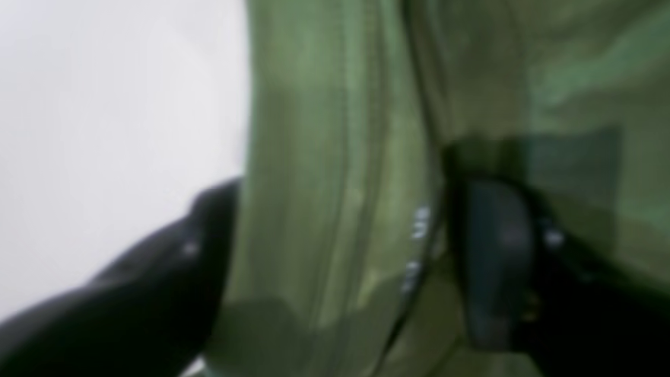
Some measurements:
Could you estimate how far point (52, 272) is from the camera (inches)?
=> Approximately 5.2 in.
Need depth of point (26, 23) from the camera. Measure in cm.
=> Approximately 11.1 cm.
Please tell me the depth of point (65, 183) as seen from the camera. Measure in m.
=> Approximately 0.122 m.
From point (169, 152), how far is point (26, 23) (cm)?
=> Approximately 4.6 cm.
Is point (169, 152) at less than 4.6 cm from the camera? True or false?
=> False.
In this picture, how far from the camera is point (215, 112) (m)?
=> Approximately 0.108 m.
